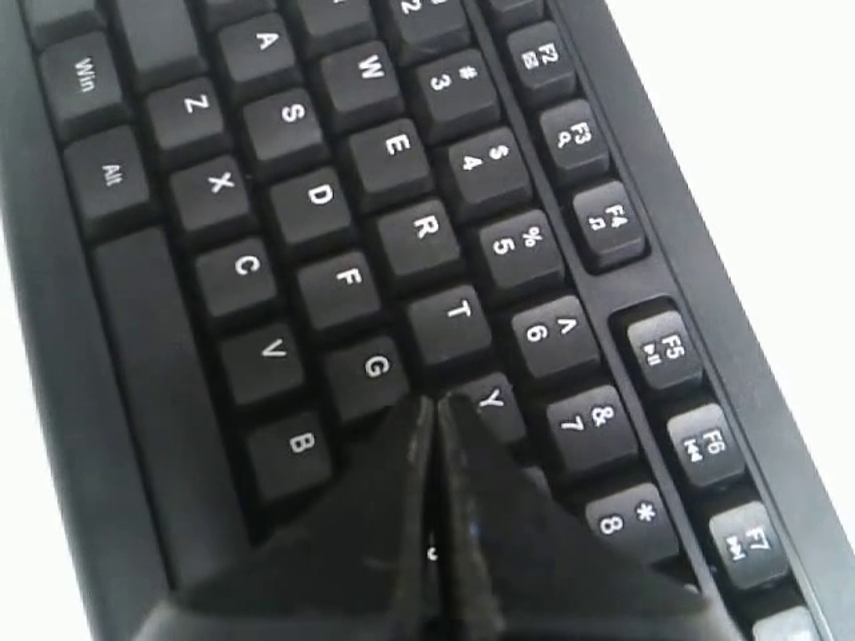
What's the straight-line gap from fingertip to the keyboard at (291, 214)? Measure in cm. Roughly is fine. Leave out the unit.
6

